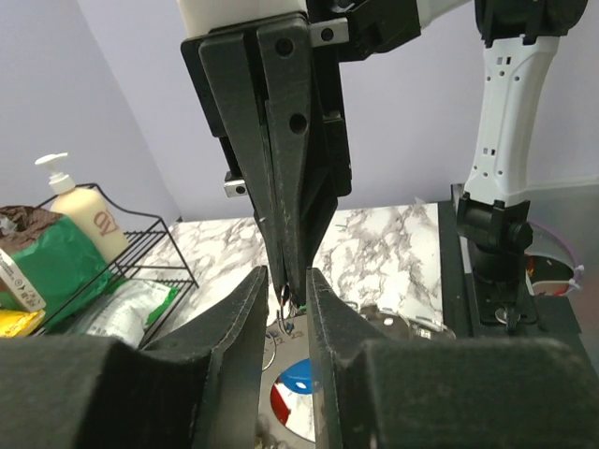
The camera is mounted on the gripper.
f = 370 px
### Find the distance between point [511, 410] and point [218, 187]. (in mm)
Approximately 997 millimeters.

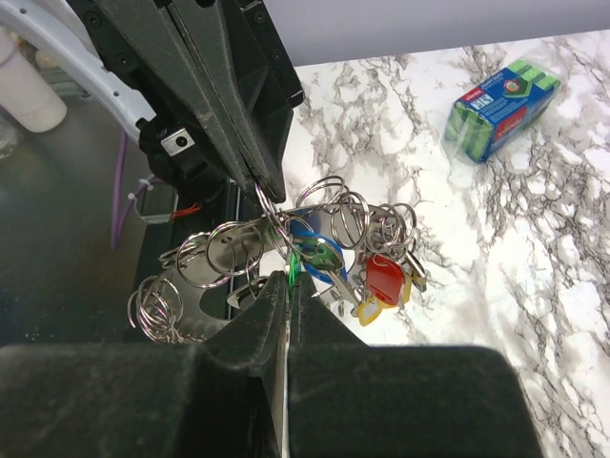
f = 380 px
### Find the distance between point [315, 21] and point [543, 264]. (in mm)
Approximately 506 millimeters.

